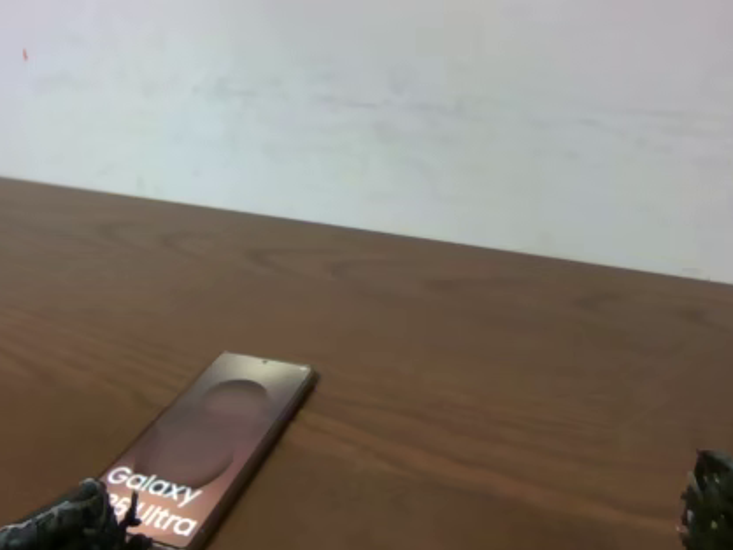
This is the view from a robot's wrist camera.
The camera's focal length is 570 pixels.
<question>Current distance from fingertips to the phone, in cm?</question>
<answer>27</answer>
